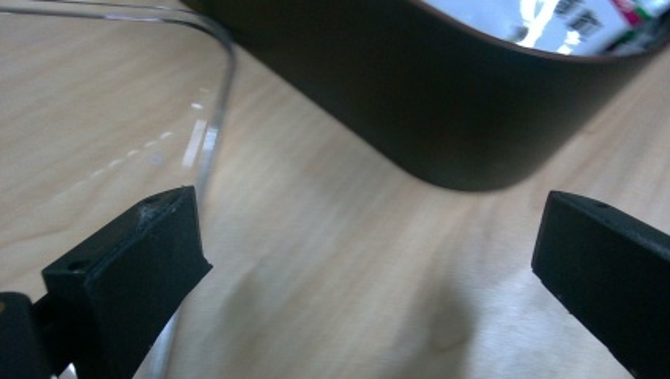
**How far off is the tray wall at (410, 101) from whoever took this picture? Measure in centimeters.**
Somewhere near 10.8 centimeters.

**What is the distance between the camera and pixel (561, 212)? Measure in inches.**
3.0 inches, roughly.

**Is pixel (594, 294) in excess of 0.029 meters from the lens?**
Yes

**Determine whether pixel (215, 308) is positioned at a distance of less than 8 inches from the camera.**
Yes

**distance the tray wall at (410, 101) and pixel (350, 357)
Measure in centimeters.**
Approximately 8.1 centimeters.

